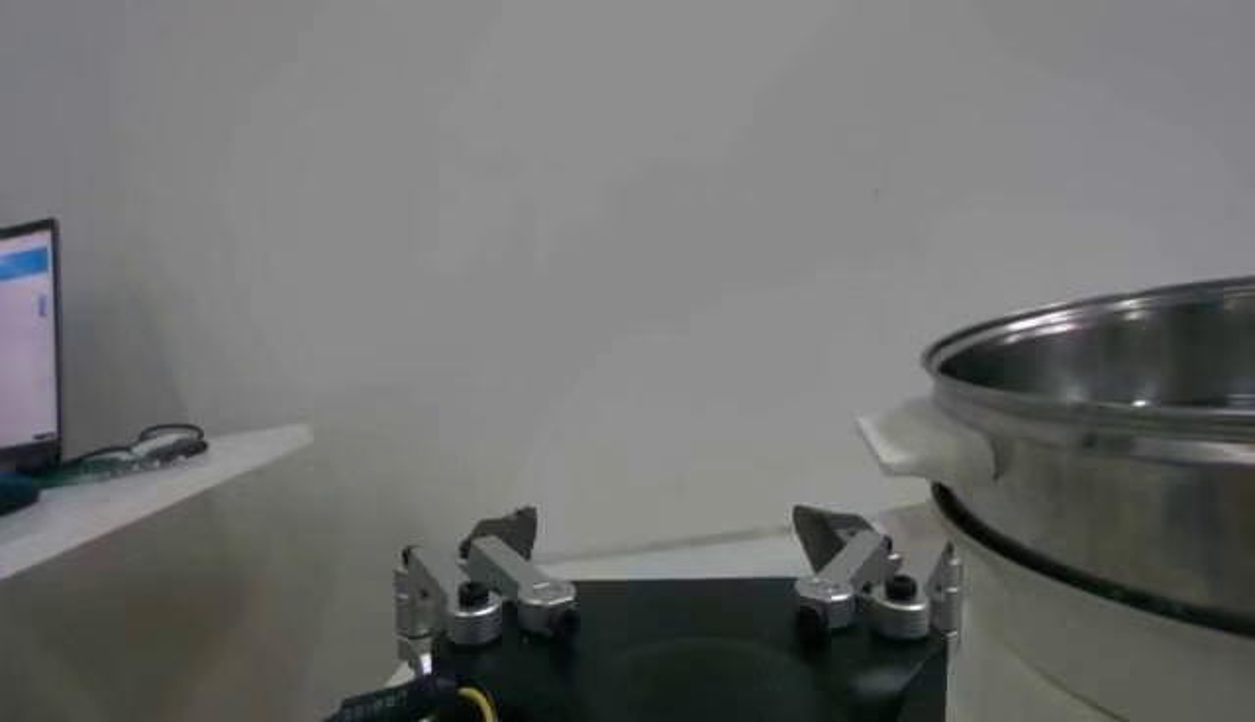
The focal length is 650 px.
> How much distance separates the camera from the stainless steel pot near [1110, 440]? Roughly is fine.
22 cm.
